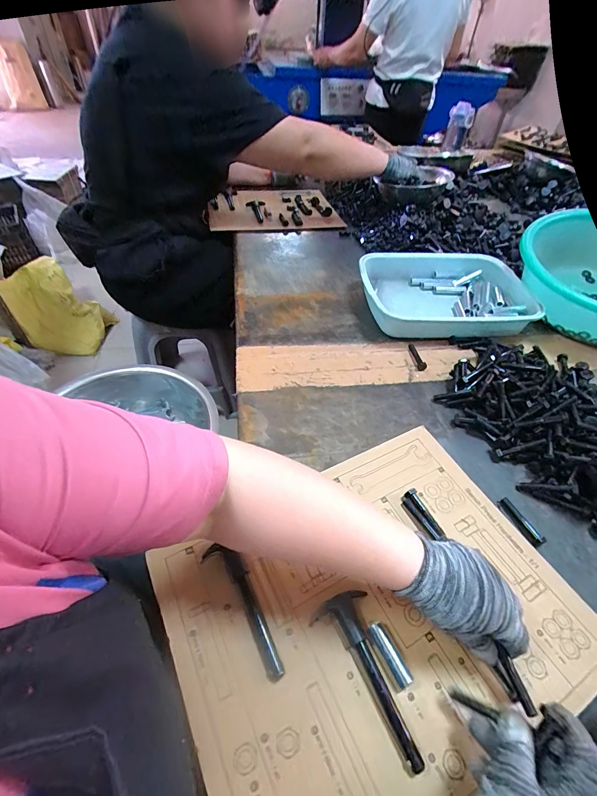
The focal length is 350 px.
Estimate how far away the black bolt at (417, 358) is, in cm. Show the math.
Edge pixels: (409, 344), (424, 371)
Physical span ~ 5.4 cm
Apparent span = sqrt((424 - 409)**2 + (371 - 344)**2) = 31 px
Distance from the camera = focal length * physical span / apparent span = 350 * 5.4 / 31 = 61.0 cm
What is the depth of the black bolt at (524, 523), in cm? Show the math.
Edge pixels: (499, 500), (542, 546)
Physical span ~ 7.5 cm
Apparent span = sqrt((542 - 499)**2 + (546 - 500)**2) = 63 px
Distance from the camera = focal length * physical span / apparent span = 350 * 7.5 / 63 = 41.7 cm
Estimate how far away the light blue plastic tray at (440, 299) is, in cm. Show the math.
Edge pixels: (365, 299), (536, 299)
Physical span ~ 34.1 cm
Apparent span = 536 - 365 = 171 px
Distance from the camera = focal length * physical span / apparent span = 350 * 34.1 / 171 = 69.8 cm
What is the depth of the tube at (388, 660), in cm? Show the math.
Edge pixels: (371, 623), (408, 687)
Physical span ~ 6.7 cm
Apparent span = sqrt((408 - 371)**2 + (687 - 623)**2) = 74 px
Distance from the camera = focal length * physical span / apparent span = 350 * 6.7 / 74 = 31.7 cm
